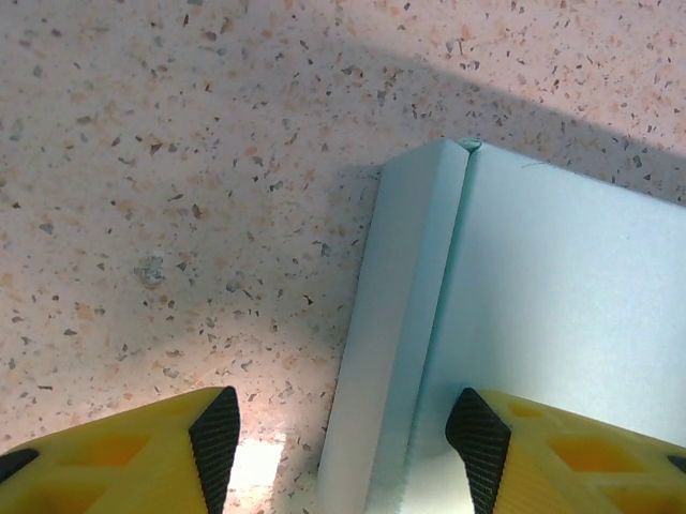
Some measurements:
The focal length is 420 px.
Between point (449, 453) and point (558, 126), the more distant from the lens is point (558, 126).
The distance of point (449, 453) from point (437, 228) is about 53 mm.
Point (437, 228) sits 92 mm from the camera.
